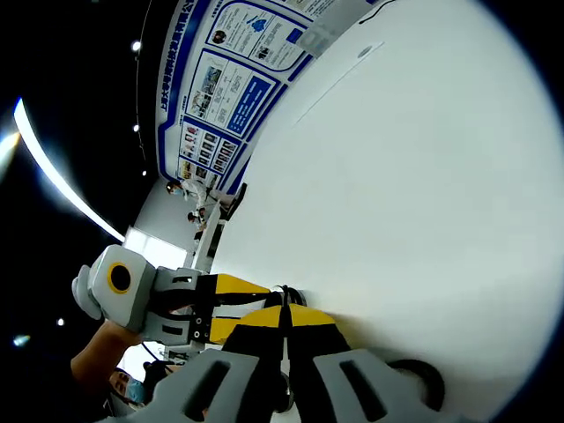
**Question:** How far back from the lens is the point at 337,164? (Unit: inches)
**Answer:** 6.9 in

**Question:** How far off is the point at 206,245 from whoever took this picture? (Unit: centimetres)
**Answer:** 190.3 cm

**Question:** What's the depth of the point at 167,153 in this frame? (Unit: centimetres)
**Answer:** 305.5 cm

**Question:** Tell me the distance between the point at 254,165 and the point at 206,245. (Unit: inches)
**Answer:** 60.8 in

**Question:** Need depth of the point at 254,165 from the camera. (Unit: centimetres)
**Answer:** 64.7 cm

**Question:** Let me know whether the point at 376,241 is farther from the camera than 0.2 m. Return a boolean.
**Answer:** false

